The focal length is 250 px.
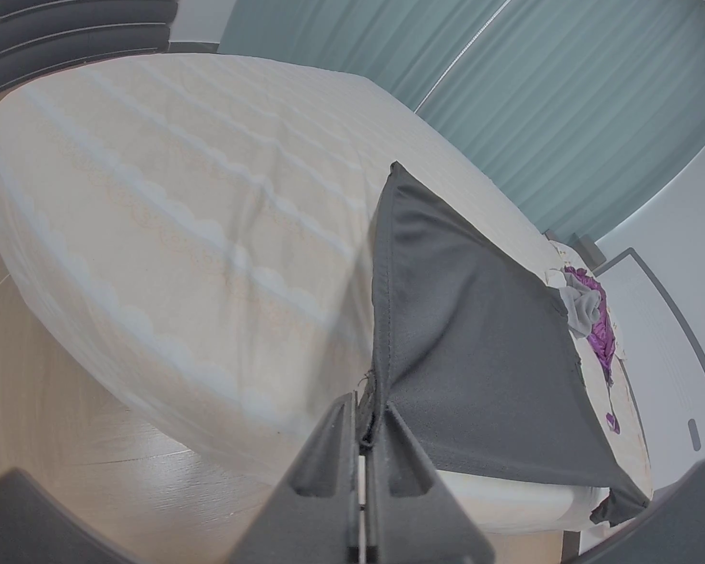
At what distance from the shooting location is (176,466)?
0.342m

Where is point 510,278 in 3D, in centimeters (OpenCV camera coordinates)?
(30.1, -0.6, 42.4)

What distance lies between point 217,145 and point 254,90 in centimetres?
21.6

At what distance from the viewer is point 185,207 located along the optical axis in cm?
16.1

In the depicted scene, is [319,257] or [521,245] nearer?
[319,257]

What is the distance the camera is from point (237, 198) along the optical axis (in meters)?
0.192

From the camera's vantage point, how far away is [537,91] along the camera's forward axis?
3.337ft

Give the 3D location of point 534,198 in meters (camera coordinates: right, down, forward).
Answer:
(1.297, -0.586, 1.457)

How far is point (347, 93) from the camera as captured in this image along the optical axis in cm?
61.9

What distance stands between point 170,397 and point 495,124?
6.035 feet

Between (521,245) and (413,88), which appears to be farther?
(413,88)

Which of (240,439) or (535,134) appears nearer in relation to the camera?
(240,439)

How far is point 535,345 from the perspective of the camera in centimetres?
34.0

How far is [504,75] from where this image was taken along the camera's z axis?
3.408 ft

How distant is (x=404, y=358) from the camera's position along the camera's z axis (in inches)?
7.48

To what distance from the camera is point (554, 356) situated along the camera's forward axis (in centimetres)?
36.3

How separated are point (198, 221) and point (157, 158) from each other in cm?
8.1

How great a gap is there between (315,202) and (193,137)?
14.4cm

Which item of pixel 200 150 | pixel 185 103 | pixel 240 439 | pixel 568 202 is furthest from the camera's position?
pixel 568 202

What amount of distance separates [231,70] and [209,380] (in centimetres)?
49.7

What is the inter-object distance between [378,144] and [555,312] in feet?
1.883

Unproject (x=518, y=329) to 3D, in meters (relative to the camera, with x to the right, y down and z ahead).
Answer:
(0.252, 0.074, 0.331)

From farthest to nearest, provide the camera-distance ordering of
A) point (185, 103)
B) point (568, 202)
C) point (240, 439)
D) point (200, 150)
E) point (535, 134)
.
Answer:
point (568, 202) → point (535, 134) → point (185, 103) → point (200, 150) → point (240, 439)
